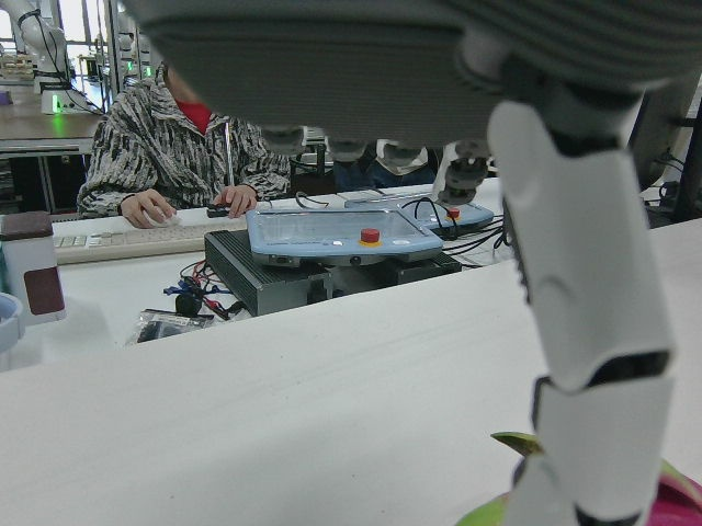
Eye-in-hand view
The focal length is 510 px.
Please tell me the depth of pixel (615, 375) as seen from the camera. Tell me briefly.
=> The camera is 7.6 centimetres from pixel (615, 375).
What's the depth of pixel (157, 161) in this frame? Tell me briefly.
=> Around 134.0 centimetres.
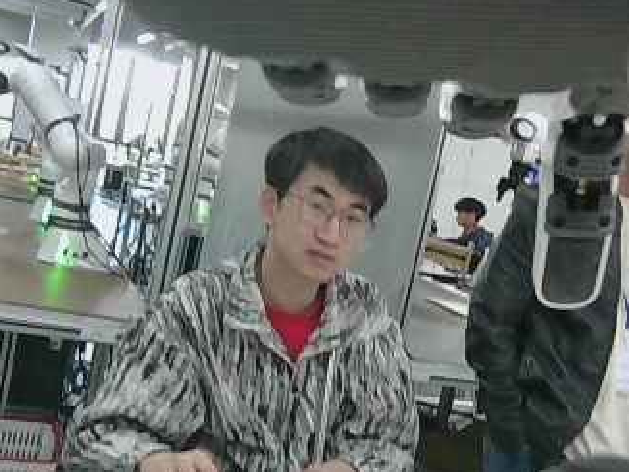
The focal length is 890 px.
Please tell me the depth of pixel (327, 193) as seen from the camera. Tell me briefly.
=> The camera is 139.1 centimetres from pixel (327, 193).
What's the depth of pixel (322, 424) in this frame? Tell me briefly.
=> Around 147.5 centimetres.
